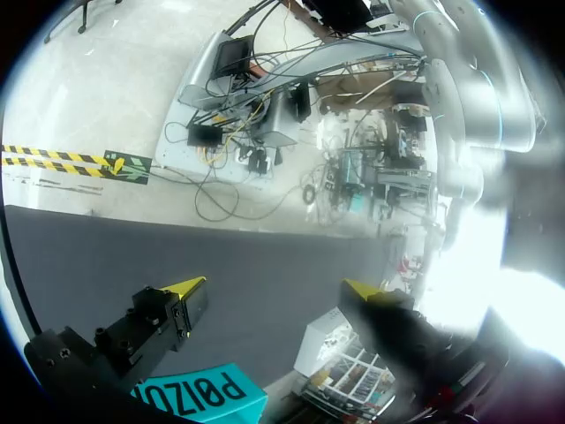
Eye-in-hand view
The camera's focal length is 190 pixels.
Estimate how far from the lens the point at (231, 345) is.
The distance between the lens and the point at (231, 345) is 40.9 cm.
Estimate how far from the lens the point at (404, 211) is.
The distance between the lens and the point at (404, 211) is 213.1 cm.
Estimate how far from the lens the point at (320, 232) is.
The distance between the lens and the point at (320, 232) is 201.4 cm.
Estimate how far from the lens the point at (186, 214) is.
The distance between the lens and the point at (186, 214) is 101.3 cm.
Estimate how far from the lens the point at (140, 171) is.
The distance between the lens and the point at (140, 171) is 79.5 cm.
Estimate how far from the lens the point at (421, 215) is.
The distance between the lens and the point at (421, 215) is 178.7 cm.
